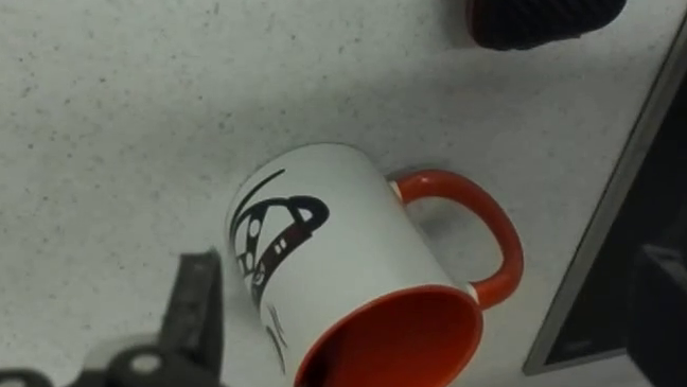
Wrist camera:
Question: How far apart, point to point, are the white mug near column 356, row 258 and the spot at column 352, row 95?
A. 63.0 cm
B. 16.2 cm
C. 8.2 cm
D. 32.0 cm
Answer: C

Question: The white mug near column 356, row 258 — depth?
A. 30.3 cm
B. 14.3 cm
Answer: A

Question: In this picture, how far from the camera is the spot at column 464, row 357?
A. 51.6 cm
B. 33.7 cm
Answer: B

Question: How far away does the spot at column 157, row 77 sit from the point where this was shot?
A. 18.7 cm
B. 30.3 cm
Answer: B

